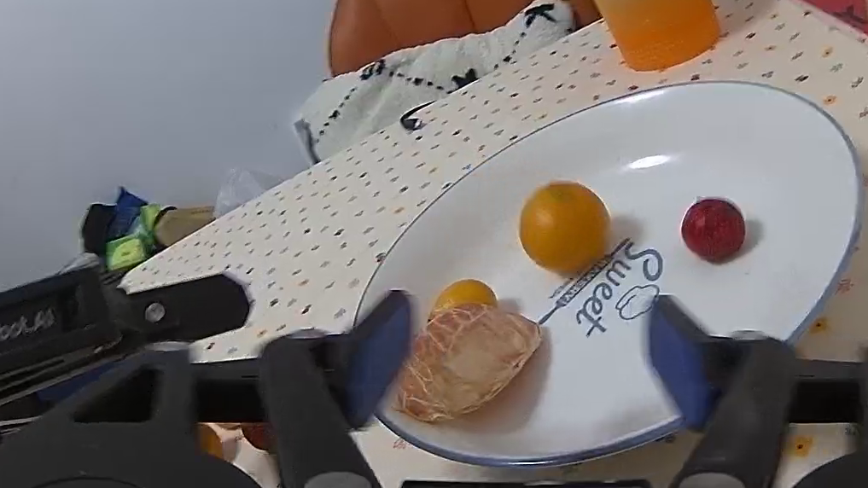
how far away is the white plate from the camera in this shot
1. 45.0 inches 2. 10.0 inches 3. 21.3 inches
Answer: 2. 10.0 inches
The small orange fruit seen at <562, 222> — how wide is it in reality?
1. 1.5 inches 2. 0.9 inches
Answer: 1. 1.5 inches
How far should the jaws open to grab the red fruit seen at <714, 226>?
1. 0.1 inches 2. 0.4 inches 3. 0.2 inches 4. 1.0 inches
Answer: 4. 1.0 inches
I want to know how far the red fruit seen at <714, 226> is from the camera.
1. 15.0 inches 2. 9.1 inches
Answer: 2. 9.1 inches
